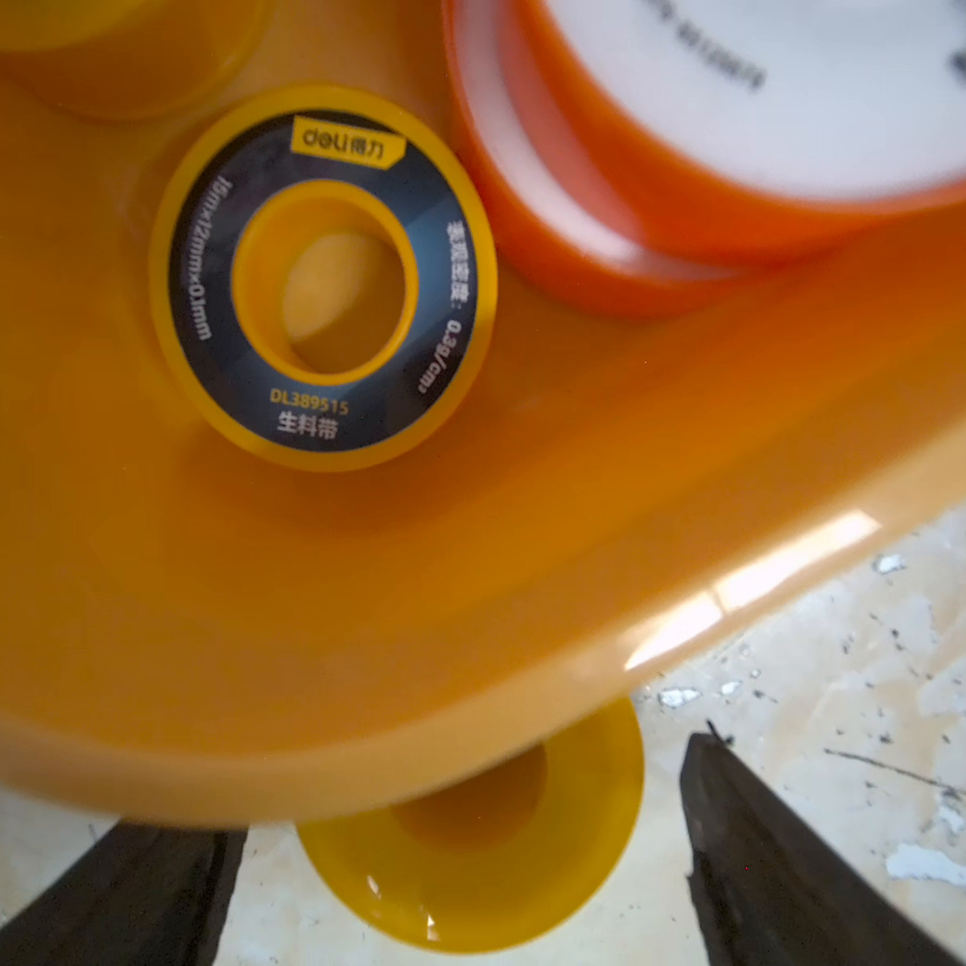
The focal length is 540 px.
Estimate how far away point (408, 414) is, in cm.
8.4
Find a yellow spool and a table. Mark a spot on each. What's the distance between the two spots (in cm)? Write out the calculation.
Yellow spool: at (476, 880), depth ≈ 8.8 cm
Table: at (930, 669), depth ≈ 10.9 cm
Offset in the image plane ≈ 9.6 cm
Depth offset = 10.9 − 8.8 = 2.1 cm
Distance = √(offset in the image plane² + depth offset²) = √(9.6² + 2.1²) = 9.8 cm
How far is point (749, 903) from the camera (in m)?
0.08
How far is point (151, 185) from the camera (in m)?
0.10
